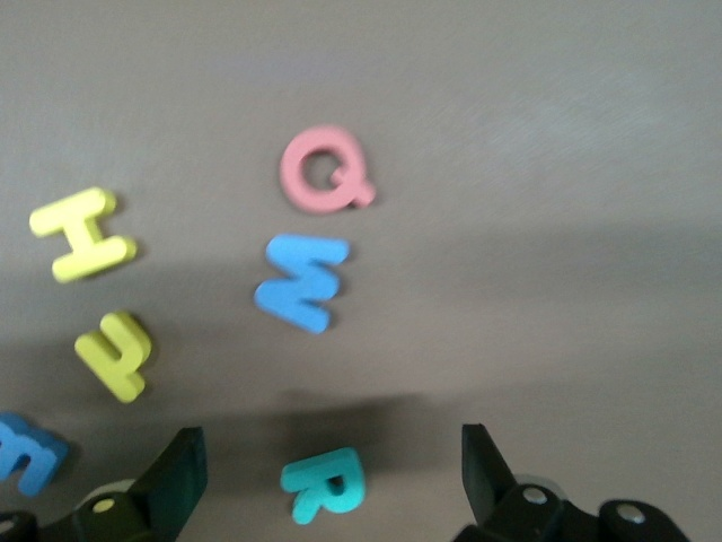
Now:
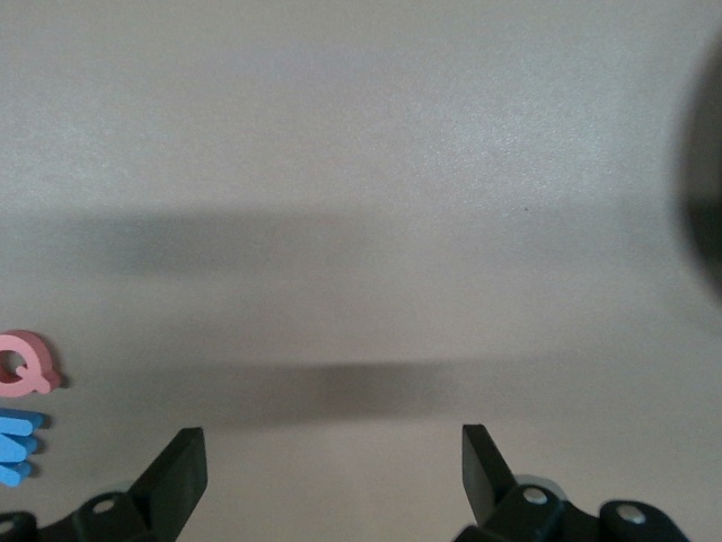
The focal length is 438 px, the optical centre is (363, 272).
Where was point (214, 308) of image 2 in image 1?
[566, 93]
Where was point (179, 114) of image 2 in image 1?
out of view
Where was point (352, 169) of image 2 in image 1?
out of view
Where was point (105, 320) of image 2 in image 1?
[432, 113]
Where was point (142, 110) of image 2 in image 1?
out of view
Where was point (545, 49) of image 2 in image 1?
out of view
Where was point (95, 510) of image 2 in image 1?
on the gripper
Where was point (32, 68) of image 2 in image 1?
out of view
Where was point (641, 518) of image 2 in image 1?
on the gripper
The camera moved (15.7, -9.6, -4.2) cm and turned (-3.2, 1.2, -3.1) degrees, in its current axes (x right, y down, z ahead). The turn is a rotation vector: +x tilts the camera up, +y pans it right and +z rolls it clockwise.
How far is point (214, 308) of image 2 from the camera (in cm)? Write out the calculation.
Match in image 1: (566, 93)
Lens distortion: small
With the camera's turn undone = (566, 93) rotated by (3.2, -1.2, 3.1) degrees = (570, 77)
Shift in x = 570 − 214 = 356 px
Pixels from centre = 570 − 363 = 207 px
Depth = (focal length × move right − pixels from centre × move ahead) ÷ shift = (438 × 15.7 − 207 × (-4.2)) ÷ 356 = (6876.6 − (-869.4)) ÷ 356 = 7746 ÷ 356 = 21.8 cm
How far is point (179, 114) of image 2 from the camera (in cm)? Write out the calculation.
Match in image 1: out of view, so can't triangulate
Depth ≈ 20.0 cm
